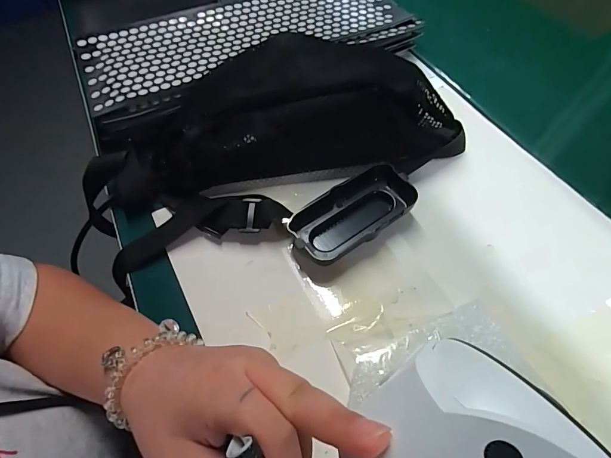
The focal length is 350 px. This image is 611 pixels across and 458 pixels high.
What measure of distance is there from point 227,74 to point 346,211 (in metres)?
0.179

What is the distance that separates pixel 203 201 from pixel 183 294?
8.4 centimetres

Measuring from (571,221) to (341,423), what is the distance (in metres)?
0.294

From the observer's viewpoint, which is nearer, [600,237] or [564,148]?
[600,237]

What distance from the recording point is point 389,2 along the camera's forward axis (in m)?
0.431

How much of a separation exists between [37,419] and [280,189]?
0.242 m

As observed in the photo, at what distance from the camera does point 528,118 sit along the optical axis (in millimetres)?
795

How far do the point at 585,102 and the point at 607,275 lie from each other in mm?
607

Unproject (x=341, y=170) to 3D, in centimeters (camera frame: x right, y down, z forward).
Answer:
(3.4, -5.6, 33.1)

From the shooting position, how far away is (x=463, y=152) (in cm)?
34.6

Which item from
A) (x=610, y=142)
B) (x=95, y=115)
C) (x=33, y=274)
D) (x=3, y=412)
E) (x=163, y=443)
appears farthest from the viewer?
(x=610, y=142)

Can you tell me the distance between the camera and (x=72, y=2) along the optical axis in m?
0.590

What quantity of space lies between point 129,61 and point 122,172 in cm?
14.7

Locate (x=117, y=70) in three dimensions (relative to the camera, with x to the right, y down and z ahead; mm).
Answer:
(-201, -170, 371)

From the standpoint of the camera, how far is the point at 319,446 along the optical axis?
8.83 inches

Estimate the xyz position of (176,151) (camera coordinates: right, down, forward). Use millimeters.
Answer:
(-114, -68, 307)

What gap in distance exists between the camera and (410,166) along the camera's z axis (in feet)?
1.056

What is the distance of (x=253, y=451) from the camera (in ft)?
0.426

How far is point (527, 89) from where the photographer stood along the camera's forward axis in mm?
763

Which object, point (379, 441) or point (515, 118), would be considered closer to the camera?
point (379, 441)

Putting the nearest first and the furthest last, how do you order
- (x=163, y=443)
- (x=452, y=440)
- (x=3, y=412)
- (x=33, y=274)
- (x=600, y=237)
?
(x=452, y=440) < (x=163, y=443) < (x=3, y=412) < (x=33, y=274) < (x=600, y=237)

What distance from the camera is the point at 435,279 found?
0.922 ft

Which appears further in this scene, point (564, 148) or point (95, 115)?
point (564, 148)
